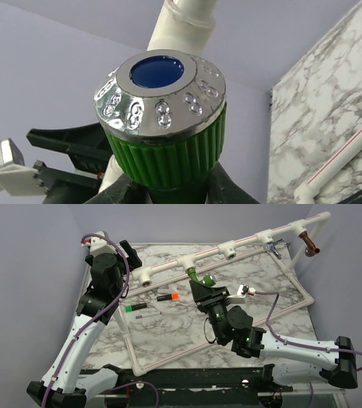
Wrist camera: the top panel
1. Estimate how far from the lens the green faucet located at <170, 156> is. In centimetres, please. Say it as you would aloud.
nine centimetres
